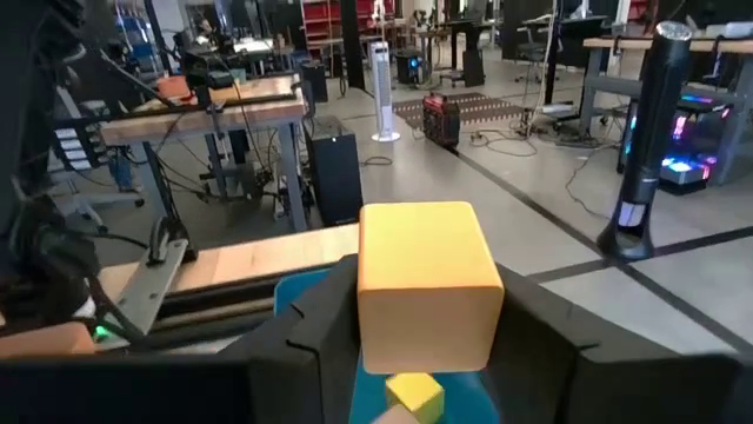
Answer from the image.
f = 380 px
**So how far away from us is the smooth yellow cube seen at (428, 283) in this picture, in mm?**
81 mm

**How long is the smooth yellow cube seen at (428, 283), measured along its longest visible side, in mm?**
44 mm

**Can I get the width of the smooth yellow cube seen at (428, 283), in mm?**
31 mm

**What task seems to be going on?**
picking up a block

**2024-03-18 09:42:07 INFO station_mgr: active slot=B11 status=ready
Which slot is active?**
slot B11

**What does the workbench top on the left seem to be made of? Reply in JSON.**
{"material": "wood"}

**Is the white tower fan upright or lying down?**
The white tower fan is upright.

